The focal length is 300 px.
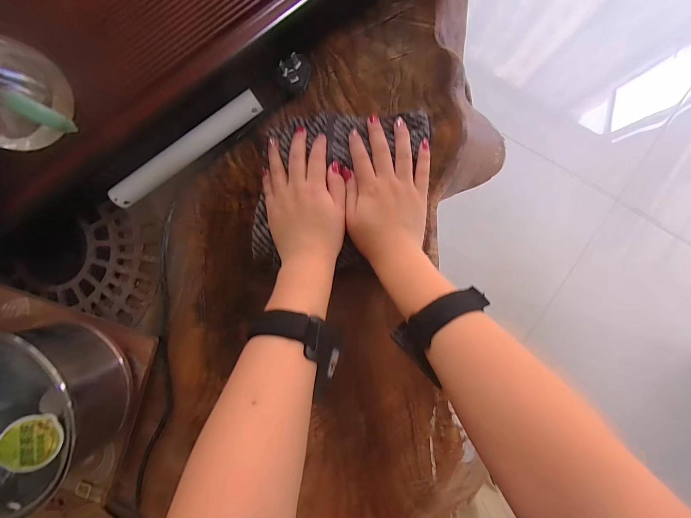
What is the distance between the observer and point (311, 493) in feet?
1.209

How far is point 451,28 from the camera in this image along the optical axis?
1.284 ft

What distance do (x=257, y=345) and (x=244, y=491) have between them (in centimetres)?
9.0

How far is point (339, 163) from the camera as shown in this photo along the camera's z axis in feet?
1.076

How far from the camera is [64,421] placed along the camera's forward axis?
0.252 metres

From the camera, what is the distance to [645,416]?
1111 mm

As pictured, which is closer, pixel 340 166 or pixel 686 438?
pixel 340 166

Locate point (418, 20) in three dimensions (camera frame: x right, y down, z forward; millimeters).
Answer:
(84, -275, 352)

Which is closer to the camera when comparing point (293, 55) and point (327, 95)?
point (293, 55)

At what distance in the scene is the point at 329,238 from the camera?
11.67 inches

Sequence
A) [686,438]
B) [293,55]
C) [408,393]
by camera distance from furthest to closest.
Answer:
[686,438] > [408,393] > [293,55]

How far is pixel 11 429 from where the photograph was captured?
0.237m

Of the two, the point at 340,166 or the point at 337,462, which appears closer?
the point at 340,166

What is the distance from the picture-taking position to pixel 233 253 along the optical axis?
36.3cm

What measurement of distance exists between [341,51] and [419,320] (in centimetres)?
32.1

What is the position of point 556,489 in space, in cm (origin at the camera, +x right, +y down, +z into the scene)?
(10.9, 11.9, 15.8)

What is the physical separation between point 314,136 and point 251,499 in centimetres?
32.2

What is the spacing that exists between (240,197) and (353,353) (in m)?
0.229

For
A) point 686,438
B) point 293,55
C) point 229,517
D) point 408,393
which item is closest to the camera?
point 229,517

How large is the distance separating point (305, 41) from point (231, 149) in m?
0.151

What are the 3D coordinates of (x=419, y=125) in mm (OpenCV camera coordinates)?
(80, -145, 331)

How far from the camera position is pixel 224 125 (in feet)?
1.164

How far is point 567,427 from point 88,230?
0.504 meters
